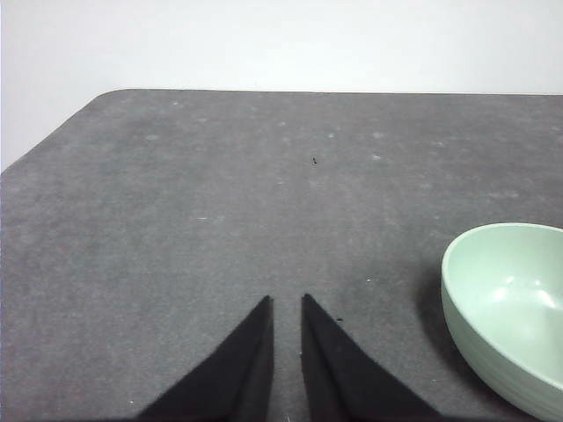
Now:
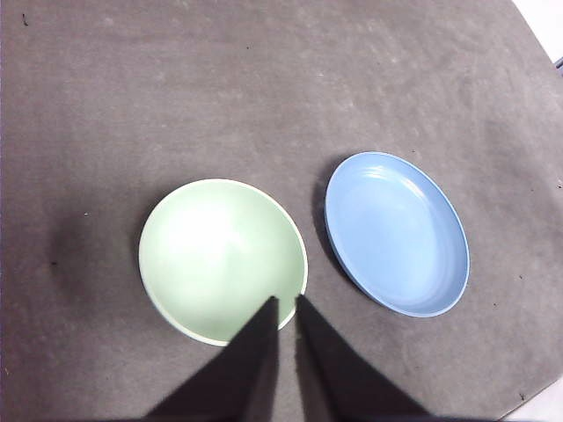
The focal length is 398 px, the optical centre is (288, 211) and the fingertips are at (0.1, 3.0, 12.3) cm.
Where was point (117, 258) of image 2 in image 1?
[406, 324]
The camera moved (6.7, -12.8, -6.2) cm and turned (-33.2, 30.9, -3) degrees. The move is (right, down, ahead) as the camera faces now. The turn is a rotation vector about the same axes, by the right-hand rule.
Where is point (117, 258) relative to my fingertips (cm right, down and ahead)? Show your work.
Same point in image 1: (406, 324)
Lens distortion: small
With the camera's turn undone = (406, 324) rotated by (33.2, -30.9, 3) degrees = (180, 81)
Shift in y = 81 - 258 = -177 px
Pixels from centre = 81 - 211 = -130 px
Depth = (focal length * move down - pixels from centre * move ahead) / shift = (398 * (-12.8) - (-130) * (-6.2)) / (-177) = (-5094.4 - 806) / (-177) = -5900.4 / (-177) = 33.3 cm
Right of the camera = (x - centre x) * depth / focal length = (117 - 288) * 33.3 / 398 = -14.3 cm
Down from the camera = (y - centre y) * depth / focal length = (258 - 211) * 33.3 / 398 = 3.9 cm
Offset = (right, down, depth) - fingertips = (-14.3, 3.9, 33.3) - (0.1, 3.0, 12.3) = (-14.4, 0.9, 21.0) cm
Between the fingers? no
